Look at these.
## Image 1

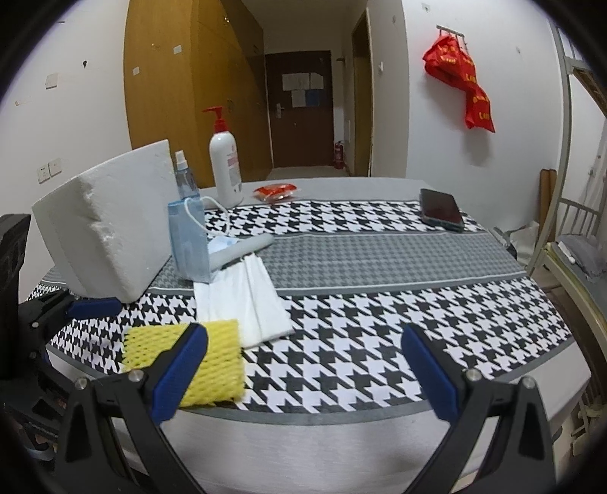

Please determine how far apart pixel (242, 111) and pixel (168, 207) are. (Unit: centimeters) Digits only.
242.5

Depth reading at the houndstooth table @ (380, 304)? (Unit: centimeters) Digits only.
21.1

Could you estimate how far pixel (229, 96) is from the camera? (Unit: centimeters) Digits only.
162.6

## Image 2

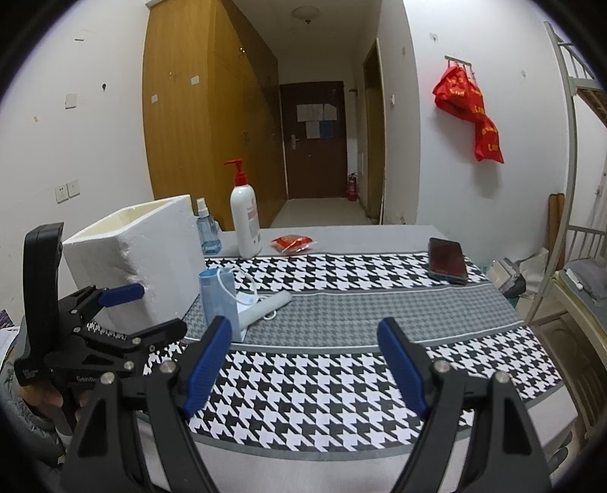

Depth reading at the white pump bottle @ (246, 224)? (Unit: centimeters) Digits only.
43.9

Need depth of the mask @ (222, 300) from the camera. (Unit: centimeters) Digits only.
25.5

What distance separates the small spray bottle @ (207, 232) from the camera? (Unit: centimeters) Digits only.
48.5

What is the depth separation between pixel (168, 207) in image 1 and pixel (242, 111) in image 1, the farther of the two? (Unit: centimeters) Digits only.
183.7

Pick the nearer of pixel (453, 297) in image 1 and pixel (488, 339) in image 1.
pixel (488, 339) in image 1

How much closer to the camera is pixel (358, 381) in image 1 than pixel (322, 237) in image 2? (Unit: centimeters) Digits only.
38.8

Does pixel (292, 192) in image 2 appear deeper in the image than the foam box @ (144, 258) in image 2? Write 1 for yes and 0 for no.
1

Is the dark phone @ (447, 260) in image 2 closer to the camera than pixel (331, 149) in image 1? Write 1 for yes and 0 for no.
1

